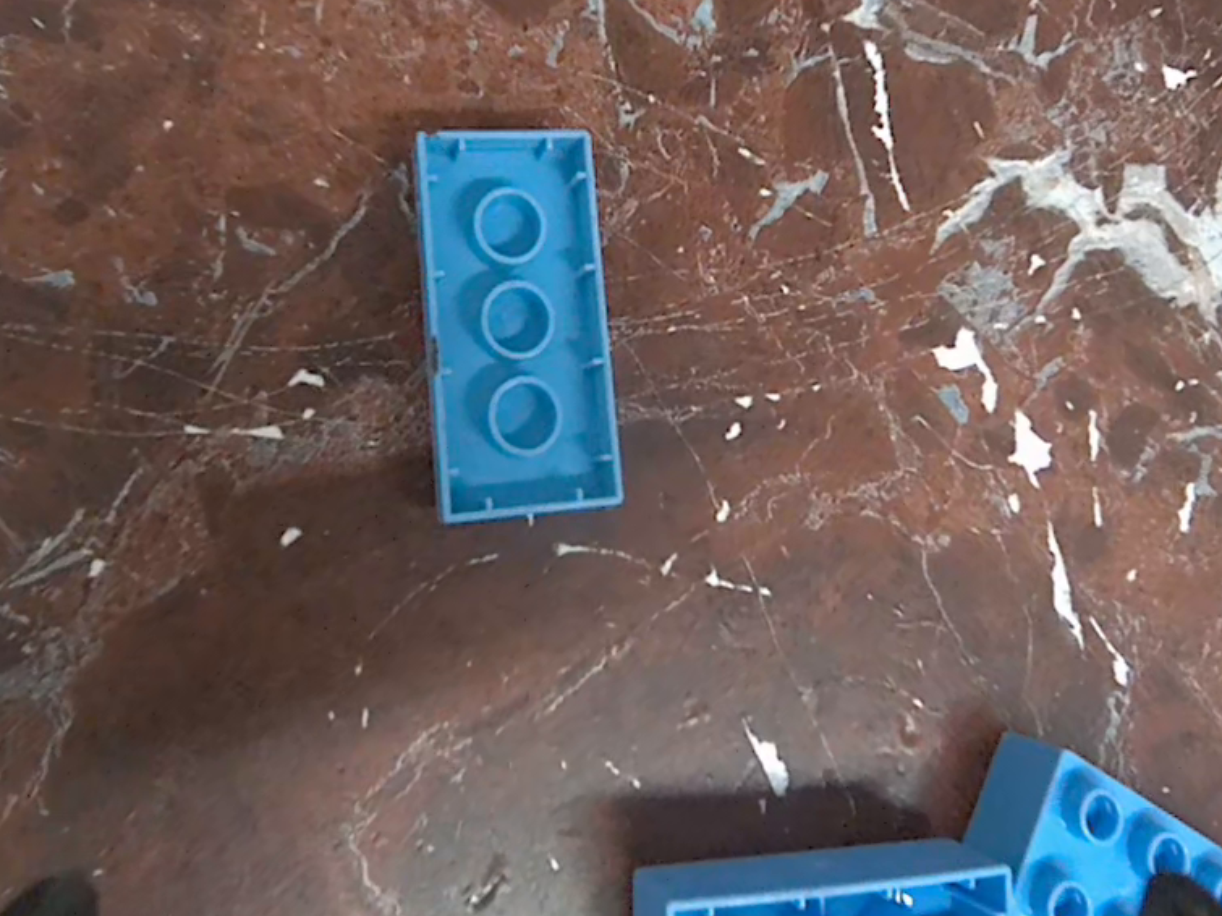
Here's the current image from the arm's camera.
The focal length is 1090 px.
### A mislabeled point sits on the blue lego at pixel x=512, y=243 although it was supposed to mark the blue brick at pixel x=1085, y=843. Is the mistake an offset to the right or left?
Left

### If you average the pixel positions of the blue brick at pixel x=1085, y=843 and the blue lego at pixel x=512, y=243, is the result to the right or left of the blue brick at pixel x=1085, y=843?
Left

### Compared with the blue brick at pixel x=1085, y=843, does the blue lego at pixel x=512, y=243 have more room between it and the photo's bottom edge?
Yes

